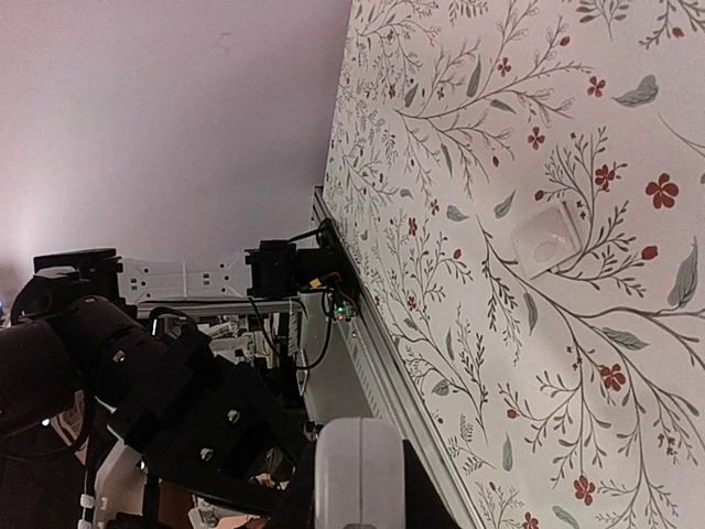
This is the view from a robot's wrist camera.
(1) Which is closer: point (290, 345), point (160, 39)?
Solution: point (160, 39)
(2) Next: point (604, 508) or point (268, 33), which is closer to the camera?
Solution: point (604, 508)
(3) Is point (655, 169) less than 20 centimeters out from the lens? (Y/N)
Solution: Y
(4) Which is farther from the spot the photo was taken from, point (376, 262) or point (602, 501)?
Solution: point (376, 262)
